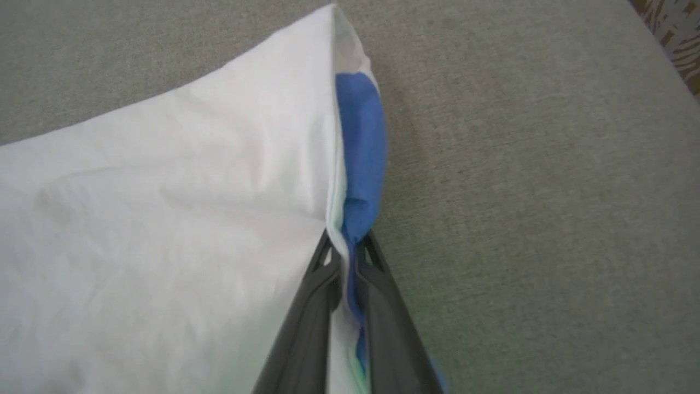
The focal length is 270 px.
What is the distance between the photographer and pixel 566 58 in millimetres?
154

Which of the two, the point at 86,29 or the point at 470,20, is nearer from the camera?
the point at 470,20

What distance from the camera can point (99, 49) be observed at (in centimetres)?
18.4

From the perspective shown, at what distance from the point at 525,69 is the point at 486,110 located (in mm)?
43

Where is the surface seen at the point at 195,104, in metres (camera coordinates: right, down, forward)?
(-0.090, -0.054, 0.157)

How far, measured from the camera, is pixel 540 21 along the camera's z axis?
16.5 centimetres

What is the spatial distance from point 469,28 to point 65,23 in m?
0.301

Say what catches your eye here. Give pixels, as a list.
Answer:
- garment (180, 218)

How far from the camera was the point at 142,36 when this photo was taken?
0.594ft

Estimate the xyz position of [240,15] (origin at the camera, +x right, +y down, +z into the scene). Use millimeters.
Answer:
(-71, -119, 174)

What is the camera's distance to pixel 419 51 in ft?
0.531

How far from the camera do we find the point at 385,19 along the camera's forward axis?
0.563 feet

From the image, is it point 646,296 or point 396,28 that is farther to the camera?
point 396,28

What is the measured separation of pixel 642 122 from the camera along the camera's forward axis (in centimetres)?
13.2

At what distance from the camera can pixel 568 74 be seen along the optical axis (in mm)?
149

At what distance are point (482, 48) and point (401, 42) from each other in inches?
1.91

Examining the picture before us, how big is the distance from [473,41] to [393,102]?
64mm

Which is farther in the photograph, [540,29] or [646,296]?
[540,29]
